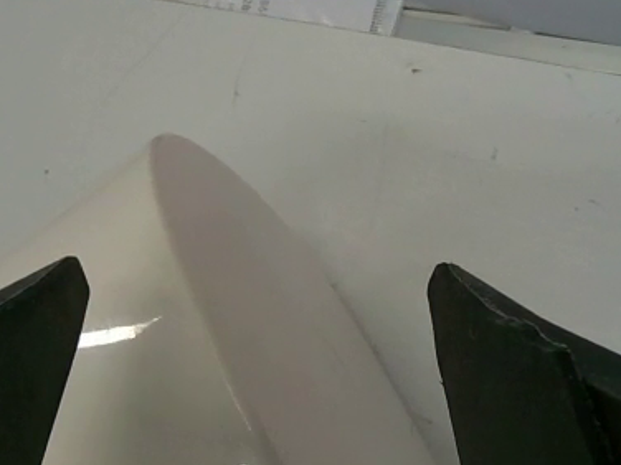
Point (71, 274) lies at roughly 14 cm from the camera.
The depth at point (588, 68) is 41 cm.
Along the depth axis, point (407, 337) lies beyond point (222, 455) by 24 cm.
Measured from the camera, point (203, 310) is 17 cm away.
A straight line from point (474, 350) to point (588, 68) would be 35 cm long.
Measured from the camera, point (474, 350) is 12 cm away.
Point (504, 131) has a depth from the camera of 41 cm.
